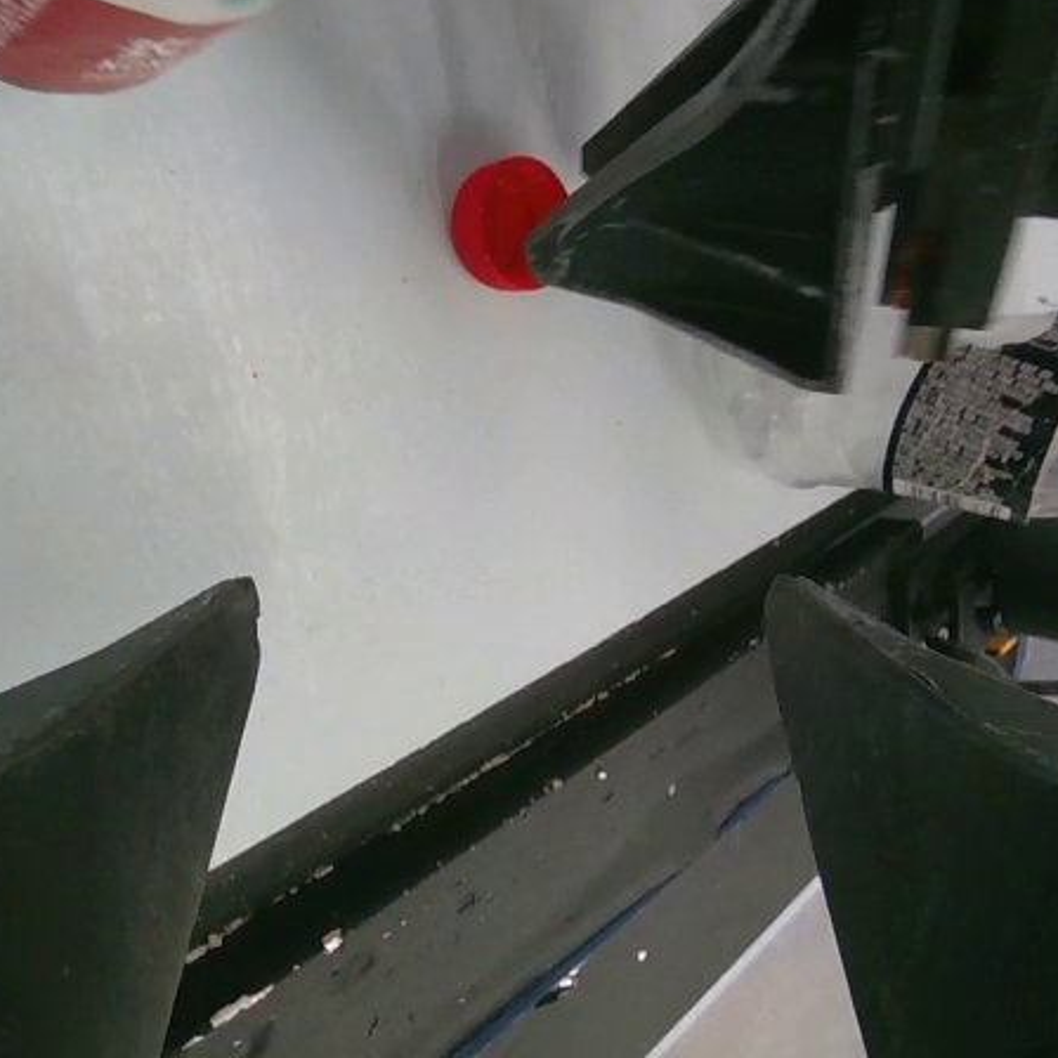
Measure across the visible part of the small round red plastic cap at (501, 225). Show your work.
Real size ≈ 3.3 cm
Endpoints: (485, 283), (522, 156)
Size in pixels = √((522 − 485)² + (283 − 156)²) = 132 px
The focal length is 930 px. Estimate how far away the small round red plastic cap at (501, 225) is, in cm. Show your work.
Depth = focal length × real size / size in pixels = 930 × 3.3 / 132 = 23.2 cm
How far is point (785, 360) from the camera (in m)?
0.191
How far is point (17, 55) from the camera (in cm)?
12.8
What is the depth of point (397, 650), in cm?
23.0
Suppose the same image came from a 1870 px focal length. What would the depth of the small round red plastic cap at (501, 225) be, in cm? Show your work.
Depth = focal length × real size / size in pixels = 1870 × 3.3 / 132 = 46.8 cm
